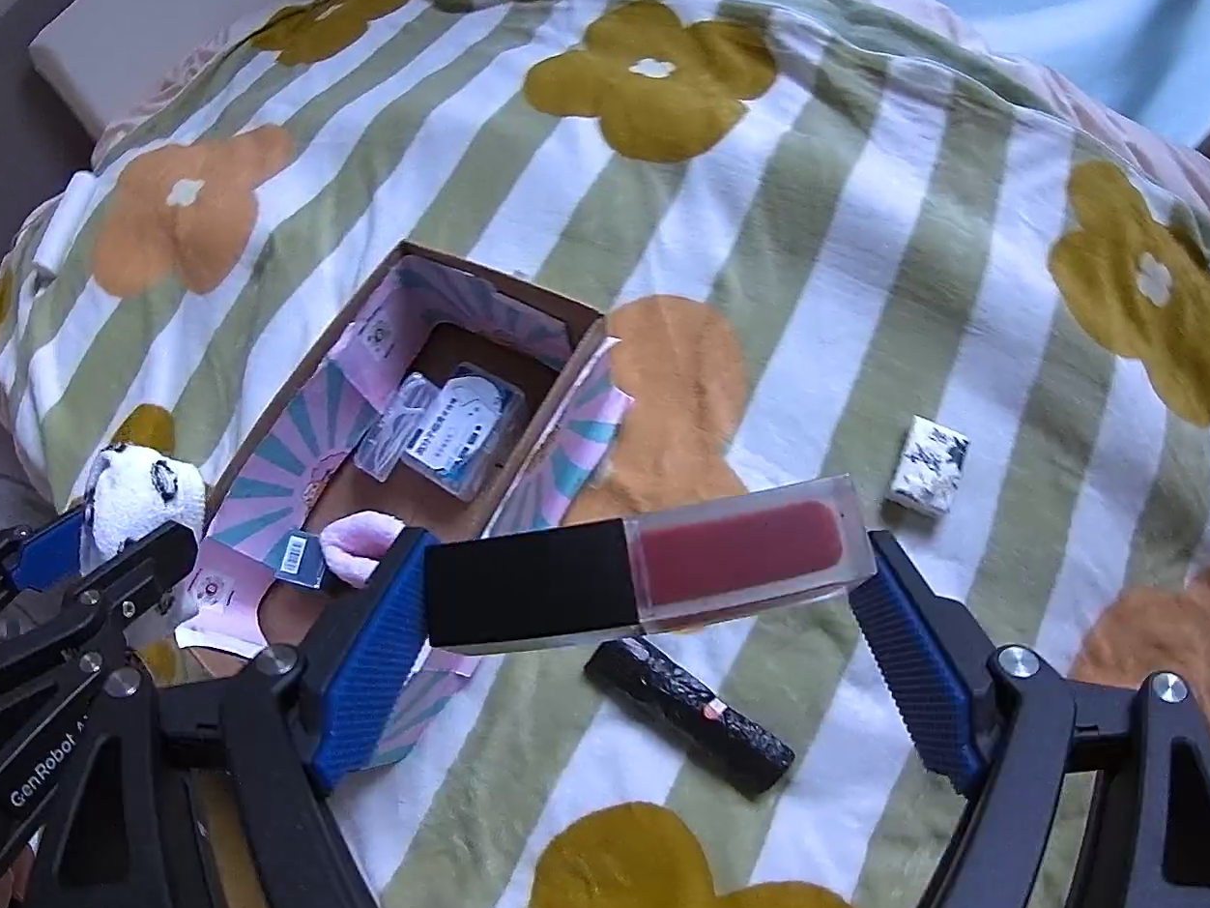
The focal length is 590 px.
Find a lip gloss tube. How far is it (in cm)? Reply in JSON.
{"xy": [751, 552], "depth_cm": 9.7}
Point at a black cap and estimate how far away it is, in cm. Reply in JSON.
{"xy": [553, 583], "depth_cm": 9.8}
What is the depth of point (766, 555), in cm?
9.6
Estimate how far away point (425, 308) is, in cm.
43.9
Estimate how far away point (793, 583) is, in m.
0.094
